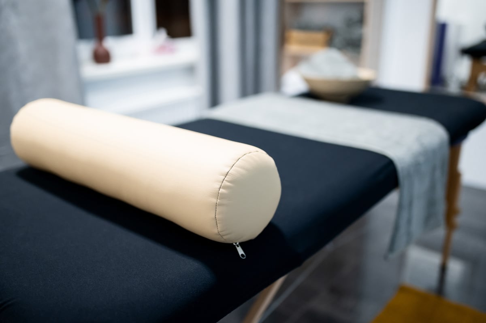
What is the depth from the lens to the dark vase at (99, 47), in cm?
251.0
